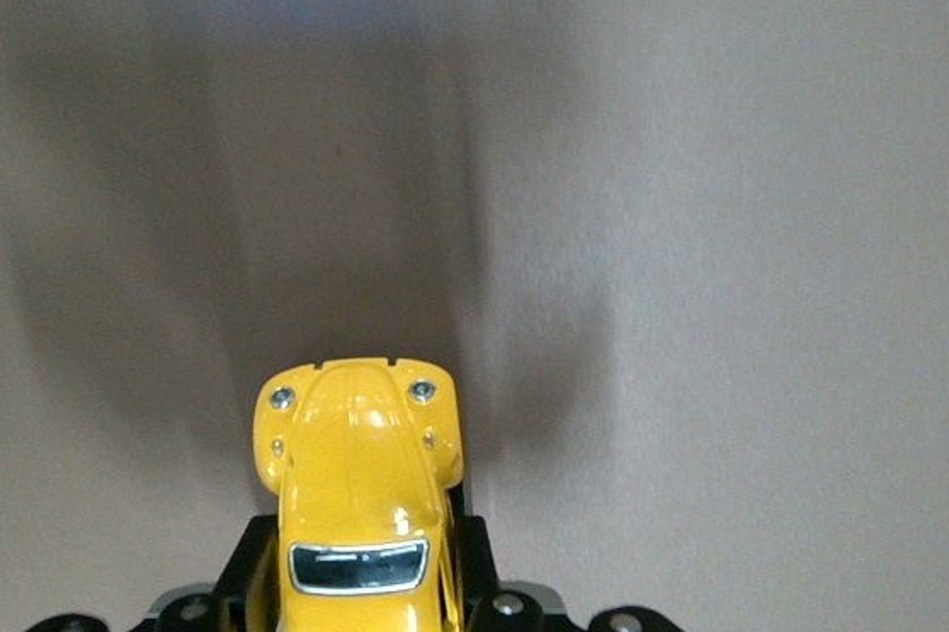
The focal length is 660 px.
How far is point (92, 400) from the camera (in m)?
0.168
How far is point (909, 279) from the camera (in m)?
0.148
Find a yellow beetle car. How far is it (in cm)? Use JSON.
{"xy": [358, 435], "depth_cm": 12.8}
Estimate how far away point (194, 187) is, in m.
0.153
